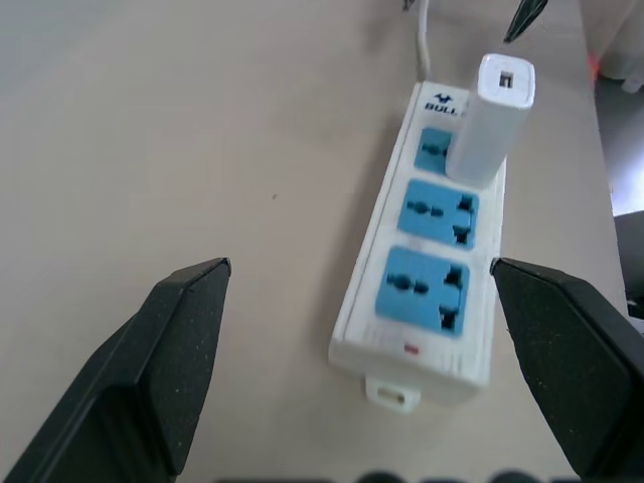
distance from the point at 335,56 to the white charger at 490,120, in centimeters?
approx. 19.2 centimeters

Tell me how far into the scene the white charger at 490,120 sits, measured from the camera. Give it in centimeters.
approx. 16.3 centimeters

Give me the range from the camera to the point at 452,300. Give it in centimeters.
approx. 16.0 centimeters

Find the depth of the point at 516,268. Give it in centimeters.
approx. 9.5 centimeters

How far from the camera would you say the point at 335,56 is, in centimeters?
approx. 31.7 centimeters

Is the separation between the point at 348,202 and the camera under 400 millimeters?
yes

